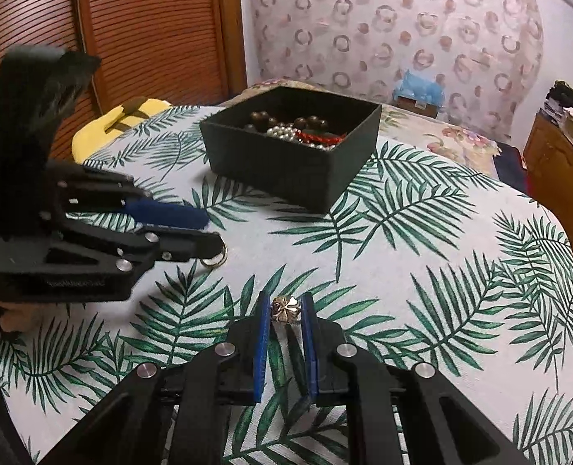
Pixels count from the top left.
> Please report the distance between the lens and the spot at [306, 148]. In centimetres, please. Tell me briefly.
The camera is 16.1 cm from the spot at [306, 148].
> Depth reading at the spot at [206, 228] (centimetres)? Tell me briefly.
About 19.2 cm from the camera.
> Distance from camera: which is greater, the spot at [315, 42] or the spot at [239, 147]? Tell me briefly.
The spot at [315, 42].
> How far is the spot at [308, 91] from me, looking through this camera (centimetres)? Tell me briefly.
Roughly 25.5 cm.
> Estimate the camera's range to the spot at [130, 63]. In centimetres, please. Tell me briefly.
It's about 67.2 cm away.
